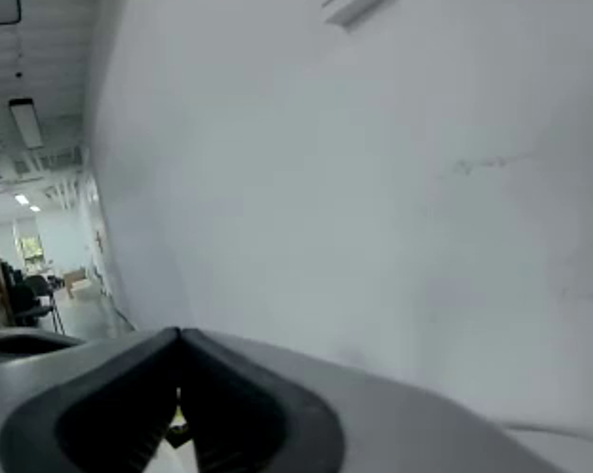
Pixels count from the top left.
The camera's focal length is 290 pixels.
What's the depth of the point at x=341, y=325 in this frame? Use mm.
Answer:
around 533 millimetres
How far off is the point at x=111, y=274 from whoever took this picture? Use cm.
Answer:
around 280.1 centimetres
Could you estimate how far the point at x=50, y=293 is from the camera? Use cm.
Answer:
around 226.6 centimetres
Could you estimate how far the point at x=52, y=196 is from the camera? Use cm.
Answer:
around 412.0 centimetres
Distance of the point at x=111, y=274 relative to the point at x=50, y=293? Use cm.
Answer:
around 72.1 centimetres
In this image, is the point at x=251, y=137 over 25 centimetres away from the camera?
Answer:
yes
